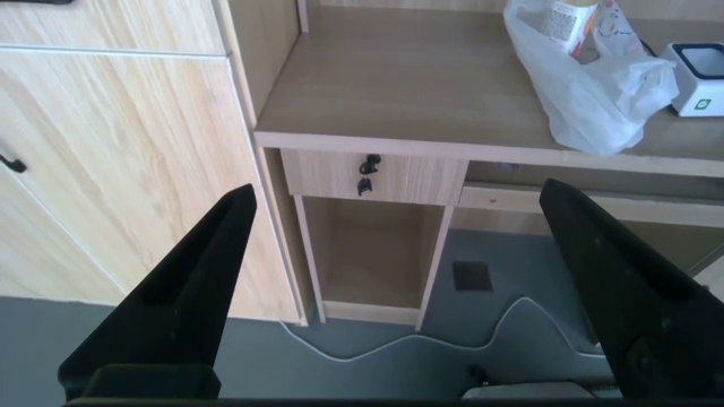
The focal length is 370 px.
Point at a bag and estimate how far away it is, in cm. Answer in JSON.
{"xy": [602, 96], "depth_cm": 42.7}
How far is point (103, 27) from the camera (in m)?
0.40
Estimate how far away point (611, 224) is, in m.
0.10
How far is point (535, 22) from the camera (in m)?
0.56
